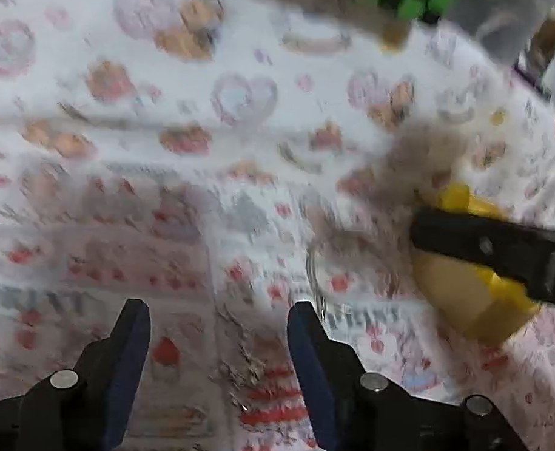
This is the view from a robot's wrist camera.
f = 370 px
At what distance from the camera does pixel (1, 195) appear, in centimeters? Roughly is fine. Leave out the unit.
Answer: 16
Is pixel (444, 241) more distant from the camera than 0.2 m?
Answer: no
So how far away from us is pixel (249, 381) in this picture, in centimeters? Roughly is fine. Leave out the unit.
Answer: 15
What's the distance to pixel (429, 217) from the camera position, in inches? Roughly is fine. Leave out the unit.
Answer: 5
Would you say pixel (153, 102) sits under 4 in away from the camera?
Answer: no
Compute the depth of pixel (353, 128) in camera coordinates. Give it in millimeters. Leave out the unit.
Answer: 227
